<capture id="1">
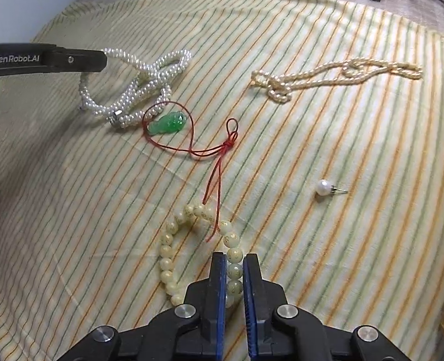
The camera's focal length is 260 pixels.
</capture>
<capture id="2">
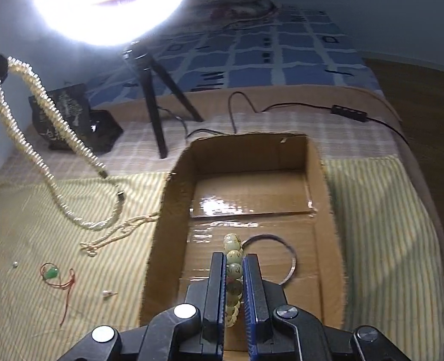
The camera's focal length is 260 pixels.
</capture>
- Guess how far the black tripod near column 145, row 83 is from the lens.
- 16.0 inches.
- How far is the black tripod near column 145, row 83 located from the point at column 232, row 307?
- The distance is about 15.1 inches.
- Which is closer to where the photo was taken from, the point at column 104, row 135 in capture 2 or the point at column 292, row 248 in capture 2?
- The nearer one is the point at column 292, row 248 in capture 2.
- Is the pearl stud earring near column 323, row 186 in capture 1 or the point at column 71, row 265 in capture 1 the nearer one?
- The closer one is the pearl stud earring near column 323, row 186 in capture 1.
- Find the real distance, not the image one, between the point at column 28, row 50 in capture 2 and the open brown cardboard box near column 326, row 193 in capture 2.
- roughly 36.9 inches
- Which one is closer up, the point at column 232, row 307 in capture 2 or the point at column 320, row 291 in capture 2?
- I'd say the point at column 232, row 307 in capture 2.
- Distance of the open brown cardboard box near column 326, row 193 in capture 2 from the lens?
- I'd say 10.2 inches.
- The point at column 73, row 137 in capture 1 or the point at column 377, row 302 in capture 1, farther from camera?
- The point at column 73, row 137 in capture 1, I'd say.
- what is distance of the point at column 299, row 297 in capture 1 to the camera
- Looks like 4.9 inches.
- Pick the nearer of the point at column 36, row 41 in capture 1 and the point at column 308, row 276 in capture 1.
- It's the point at column 308, row 276 in capture 1.
